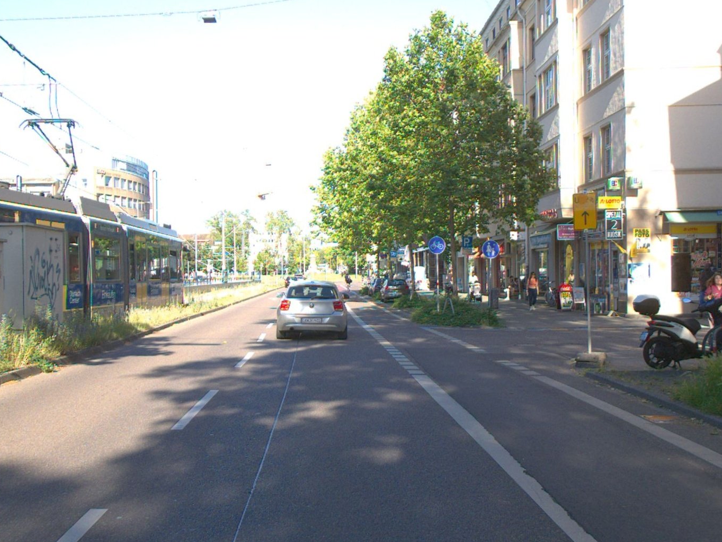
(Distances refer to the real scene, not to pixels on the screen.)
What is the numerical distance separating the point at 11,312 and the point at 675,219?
74.9ft

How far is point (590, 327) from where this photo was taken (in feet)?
90.2

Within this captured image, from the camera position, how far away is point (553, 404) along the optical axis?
10488 mm

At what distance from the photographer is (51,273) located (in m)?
15.3

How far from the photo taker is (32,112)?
2240 cm

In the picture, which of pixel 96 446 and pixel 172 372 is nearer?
pixel 96 446

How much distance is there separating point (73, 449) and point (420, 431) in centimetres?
327

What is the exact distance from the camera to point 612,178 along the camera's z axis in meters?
31.8

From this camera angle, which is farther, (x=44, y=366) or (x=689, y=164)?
(x=689, y=164)

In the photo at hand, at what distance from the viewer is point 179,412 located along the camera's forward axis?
9.47 m

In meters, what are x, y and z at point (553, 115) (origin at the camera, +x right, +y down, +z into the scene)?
(8.33, -6.43, 37.35)

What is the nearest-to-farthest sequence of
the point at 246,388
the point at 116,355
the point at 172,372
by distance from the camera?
1. the point at 246,388
2. the point at 172,372
3. the point at 116,355

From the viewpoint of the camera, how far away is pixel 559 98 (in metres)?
36.6

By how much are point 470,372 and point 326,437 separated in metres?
6.51

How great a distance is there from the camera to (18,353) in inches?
509

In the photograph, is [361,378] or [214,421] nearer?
[214,421]

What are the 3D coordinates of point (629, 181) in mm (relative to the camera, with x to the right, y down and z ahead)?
(9430, -3008, 30386)

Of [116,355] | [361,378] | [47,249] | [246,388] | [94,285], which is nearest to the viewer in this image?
[246,388]

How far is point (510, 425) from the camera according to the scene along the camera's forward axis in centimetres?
884

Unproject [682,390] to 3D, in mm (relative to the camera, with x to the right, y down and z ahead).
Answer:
(3869, 1371, 10381)

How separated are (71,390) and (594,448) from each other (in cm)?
686

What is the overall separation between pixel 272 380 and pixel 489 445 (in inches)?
213

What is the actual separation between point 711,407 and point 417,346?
10.3 meters
